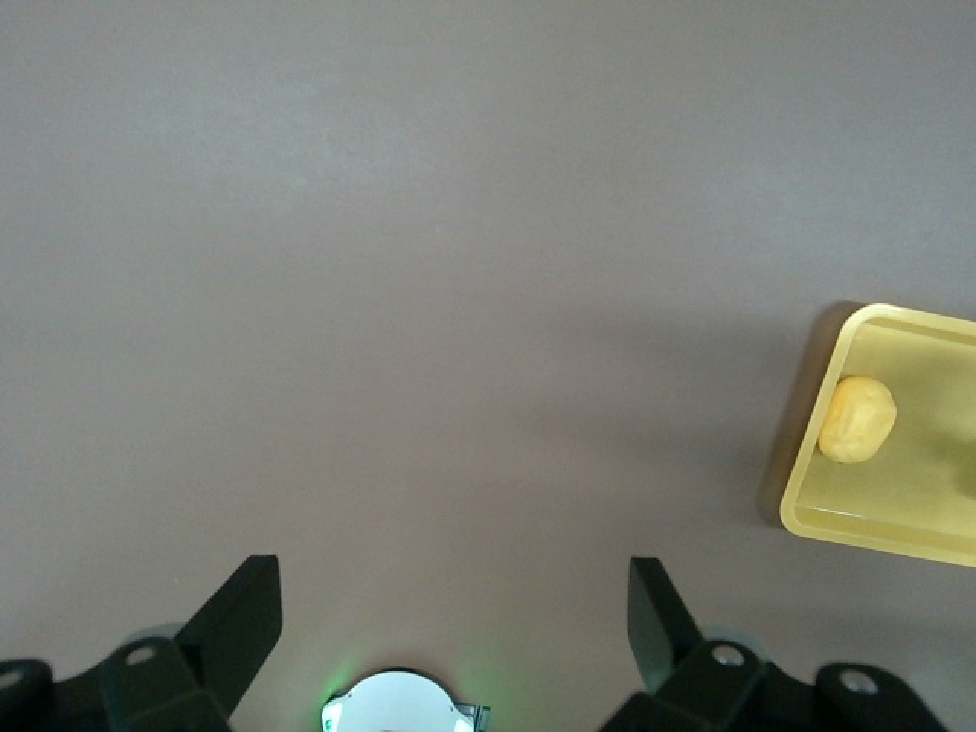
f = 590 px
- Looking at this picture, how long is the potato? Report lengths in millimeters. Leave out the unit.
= 92
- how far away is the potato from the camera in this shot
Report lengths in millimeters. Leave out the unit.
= 601
